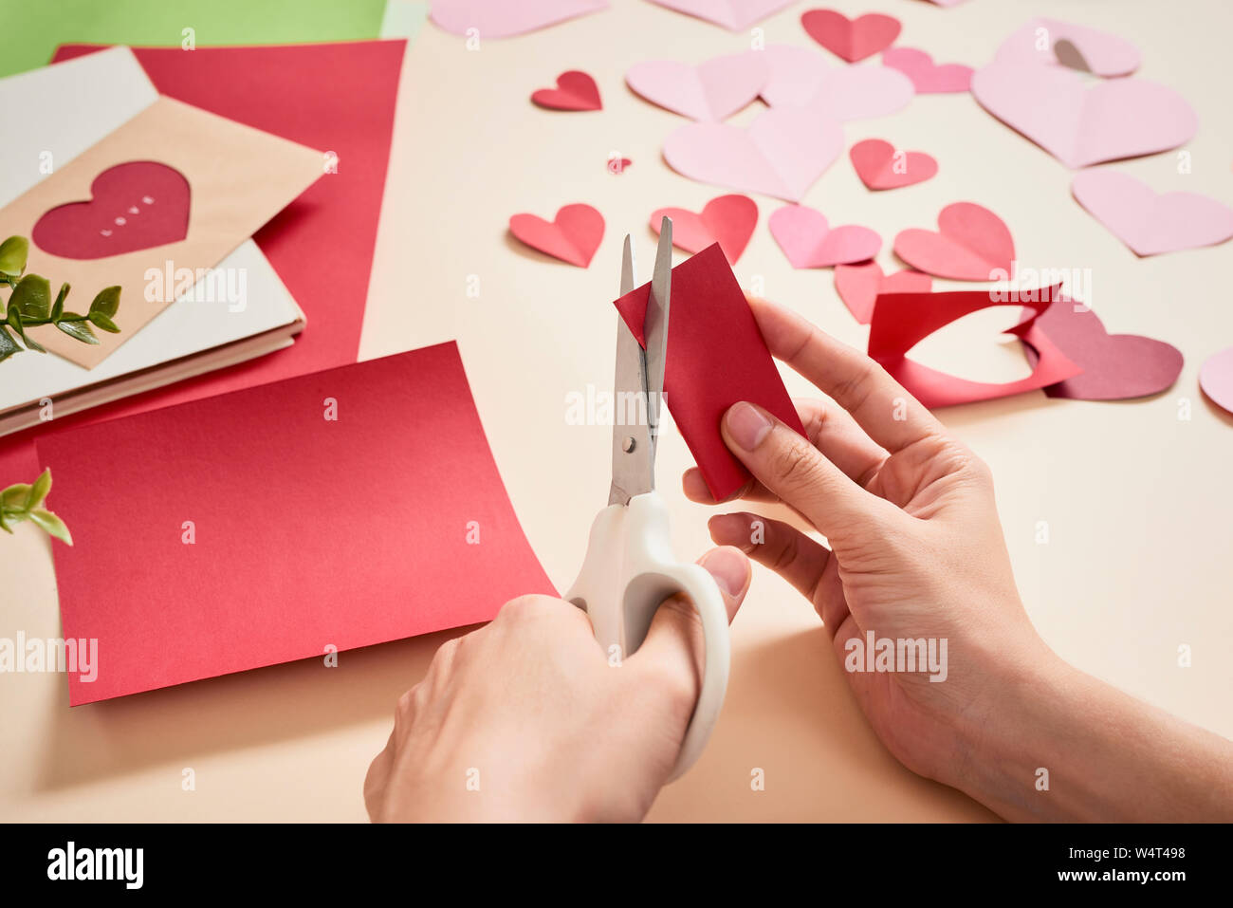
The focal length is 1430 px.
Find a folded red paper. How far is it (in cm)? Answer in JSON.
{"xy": [282, 525], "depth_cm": 47.3}
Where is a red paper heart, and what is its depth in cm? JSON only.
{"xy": [1105, 357], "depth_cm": 54.3}
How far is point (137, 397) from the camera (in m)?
0.522
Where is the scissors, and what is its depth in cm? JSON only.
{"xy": [644, 518], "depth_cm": 40.8}
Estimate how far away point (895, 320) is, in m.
0.530
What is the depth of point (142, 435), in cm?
48.4
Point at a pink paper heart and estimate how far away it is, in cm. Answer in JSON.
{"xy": [1085, 112], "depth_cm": 66.1}
